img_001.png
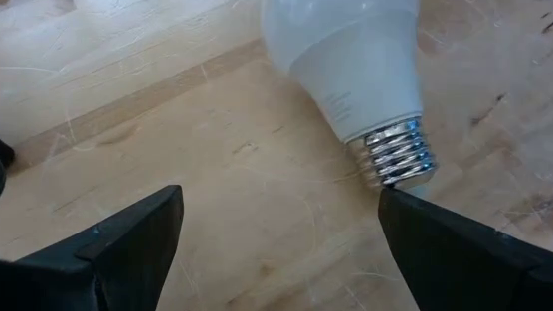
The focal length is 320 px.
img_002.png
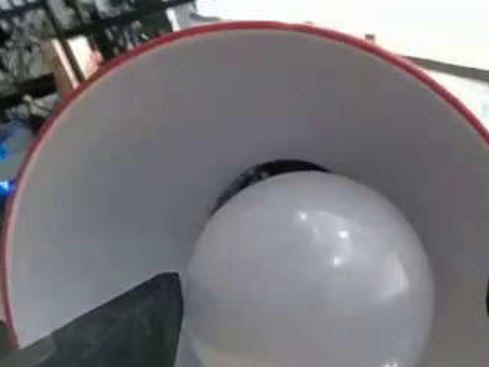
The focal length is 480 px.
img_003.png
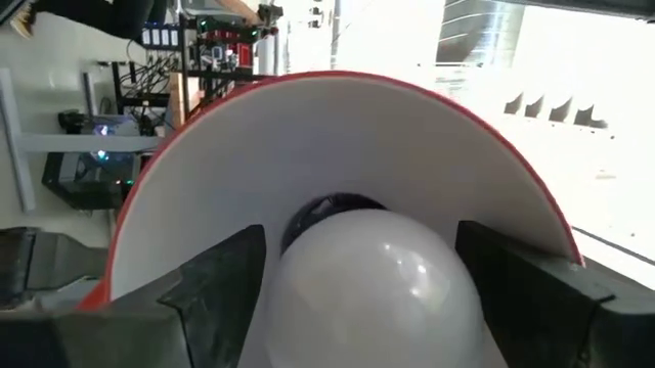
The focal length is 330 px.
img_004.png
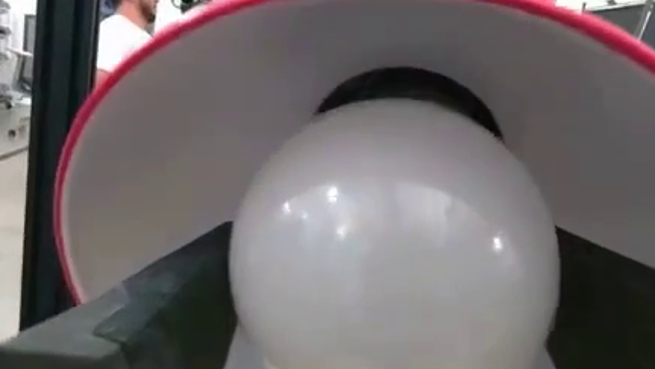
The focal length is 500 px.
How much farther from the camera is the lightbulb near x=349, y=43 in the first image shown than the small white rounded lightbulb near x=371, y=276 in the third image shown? 3 centimeters
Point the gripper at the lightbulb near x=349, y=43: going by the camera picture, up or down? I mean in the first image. up
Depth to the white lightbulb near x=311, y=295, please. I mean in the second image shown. 10 centimeters
